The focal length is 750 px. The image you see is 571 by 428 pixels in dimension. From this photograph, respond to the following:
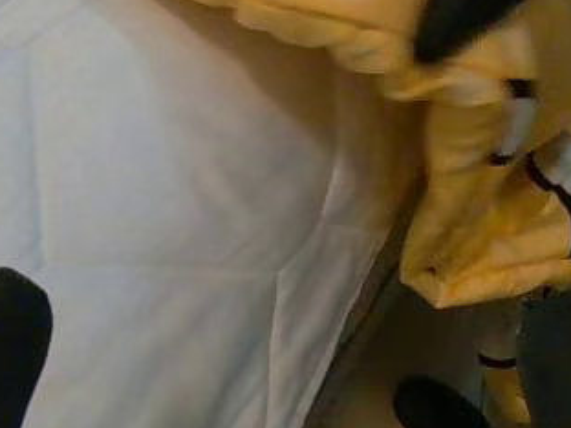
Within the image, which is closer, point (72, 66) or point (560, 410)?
point (560, 410)

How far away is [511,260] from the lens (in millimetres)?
347

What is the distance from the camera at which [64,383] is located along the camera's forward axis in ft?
0.730

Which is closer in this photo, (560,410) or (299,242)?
(560,410)

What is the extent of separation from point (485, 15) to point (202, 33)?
0.105m

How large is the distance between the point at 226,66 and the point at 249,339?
0.322ft

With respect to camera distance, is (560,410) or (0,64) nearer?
(560,410)

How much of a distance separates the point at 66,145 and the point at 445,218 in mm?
151

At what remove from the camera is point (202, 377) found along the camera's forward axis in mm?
252

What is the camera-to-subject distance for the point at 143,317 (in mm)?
238

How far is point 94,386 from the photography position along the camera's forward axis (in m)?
0.227

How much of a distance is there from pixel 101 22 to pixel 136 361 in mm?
120

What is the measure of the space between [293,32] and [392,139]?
0.317ft

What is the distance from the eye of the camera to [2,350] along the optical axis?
0.262 ft

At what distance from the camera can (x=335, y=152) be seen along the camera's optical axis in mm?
293

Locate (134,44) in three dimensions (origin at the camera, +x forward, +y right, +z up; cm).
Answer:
(26.3, -5.4, 5.9)

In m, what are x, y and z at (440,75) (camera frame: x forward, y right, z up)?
(0.225, 0.044, 0.040)

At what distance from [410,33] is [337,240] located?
108 mm

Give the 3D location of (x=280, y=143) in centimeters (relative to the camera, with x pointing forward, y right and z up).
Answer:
(27.5, -0.2, 2.5)

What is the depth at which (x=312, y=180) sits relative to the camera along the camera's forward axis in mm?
285

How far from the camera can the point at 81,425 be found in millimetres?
223
